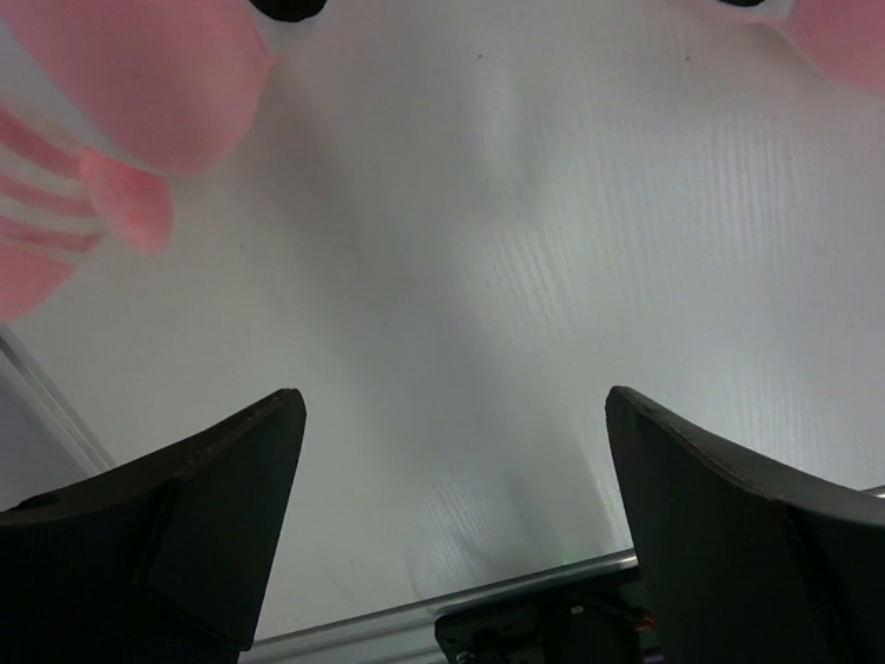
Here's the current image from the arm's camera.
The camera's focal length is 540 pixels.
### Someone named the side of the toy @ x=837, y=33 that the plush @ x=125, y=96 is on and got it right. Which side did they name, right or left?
Left.

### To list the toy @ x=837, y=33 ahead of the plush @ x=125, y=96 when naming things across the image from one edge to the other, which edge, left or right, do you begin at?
Right.

